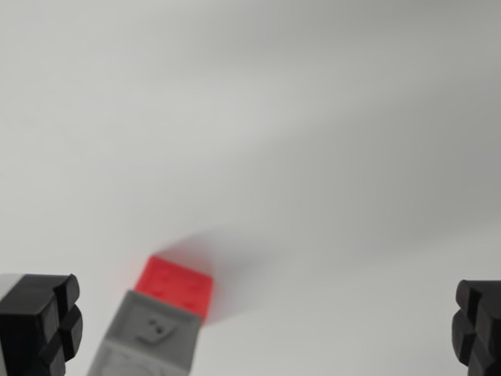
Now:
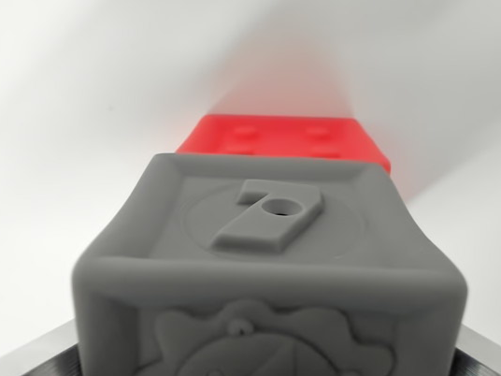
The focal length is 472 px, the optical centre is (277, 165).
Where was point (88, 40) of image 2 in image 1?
[113, 212]
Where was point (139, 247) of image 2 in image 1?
[118, 335]
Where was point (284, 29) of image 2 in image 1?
[195, 236]
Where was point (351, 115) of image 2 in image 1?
[211, 274]
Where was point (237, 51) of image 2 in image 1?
[173, 237]
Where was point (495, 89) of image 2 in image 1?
[271, 286]
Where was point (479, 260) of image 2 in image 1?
[246, 351]
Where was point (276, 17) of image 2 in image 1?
[193, 230]
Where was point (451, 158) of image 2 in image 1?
[246, 306]
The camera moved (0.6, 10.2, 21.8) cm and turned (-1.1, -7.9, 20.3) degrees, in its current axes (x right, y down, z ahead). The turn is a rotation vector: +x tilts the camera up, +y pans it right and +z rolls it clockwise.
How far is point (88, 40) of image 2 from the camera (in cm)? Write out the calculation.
Match in image 1: (113, 212)
Lens distortion: small
Corrected for the turn = (113, 212) rotated by (1.1, 7.9, -20.3) degrees = (206, 242)
Disparity in y = 242 − 40 = 202 px
Pixels from centre = 242 − 165 = 77 px
Depth = (focal length × move down − pixels from centre × move ahead) ÷ disparity = (472 × 10.2 − 77 × 21.8) ÷ 202 = (4814.4 − 1678.6) ÷ 202 = 3135.8 ÷ 202 = 15.5 cm
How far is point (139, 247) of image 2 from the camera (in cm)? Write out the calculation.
Match in image 1: (118, 335)
Lens distortion: small
Corrected for the turn = (118, 335) rotated by (1.1, 7.9, -20.3) degrees = (251, 352)
Disparity in x = 251 − 139 = 112 px
Pixels from centre = 251 − 277 = -26 px
Depth = (focal length × move right − pixels from centre × move ahead) ÷ disparity = (472 × 0.6 − (-26) × 21.8) ÷ 112 = (283.2 − (-566.8)) ÷ 112 = 850 ÷ 112 = 7.6 cm
